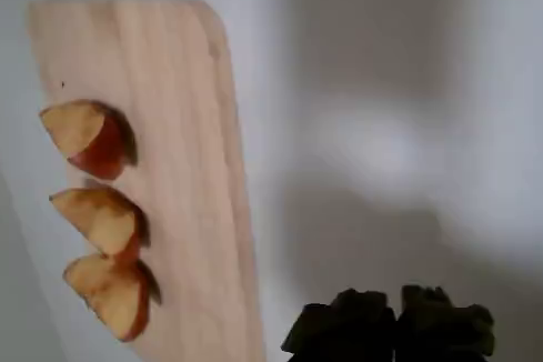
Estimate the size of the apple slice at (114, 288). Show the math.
Actual size ~ 3.9 cm
Endpoints: (86, 256), (146, 324)
Size in the image = sqrt((146 - 86)**2 + (324 - 256)**2) = 91 px
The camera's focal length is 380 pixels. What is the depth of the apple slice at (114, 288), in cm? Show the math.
Depth = focal length * actual size / size in the image = 380 * 3.9 / 91 = 16.3 cm
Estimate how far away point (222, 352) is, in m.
0.165
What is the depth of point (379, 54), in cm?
8.1
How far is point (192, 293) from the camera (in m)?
0.163
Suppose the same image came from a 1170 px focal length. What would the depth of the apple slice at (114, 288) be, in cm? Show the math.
Depth = focal length * actual size / size in the image = 1170 * 3.9 / 91 = 50.1 cm
